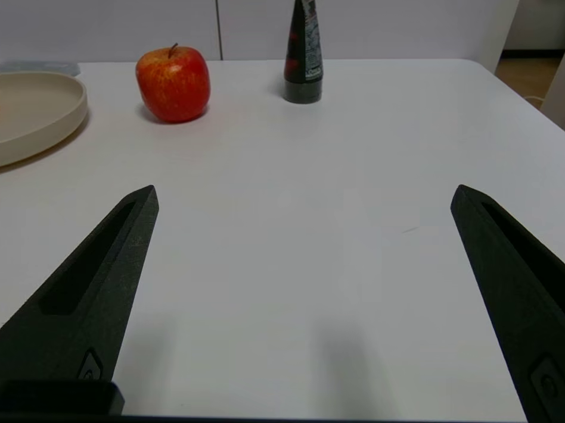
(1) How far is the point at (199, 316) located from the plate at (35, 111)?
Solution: Approximately 36.7 cm.
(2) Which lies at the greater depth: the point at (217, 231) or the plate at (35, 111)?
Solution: The plate at (35, 111) is further.
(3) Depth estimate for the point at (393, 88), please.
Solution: Maybe 51.7 cm.
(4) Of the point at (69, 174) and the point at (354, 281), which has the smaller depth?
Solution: The closer one is the point at (354, 281).
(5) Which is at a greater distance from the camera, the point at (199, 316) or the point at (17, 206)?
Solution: Looks like the point at (17, 206).
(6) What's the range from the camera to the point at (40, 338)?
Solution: Its depth is about 7.0 cm.
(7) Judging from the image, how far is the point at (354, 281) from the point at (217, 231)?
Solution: Looks like 10.6 cm.
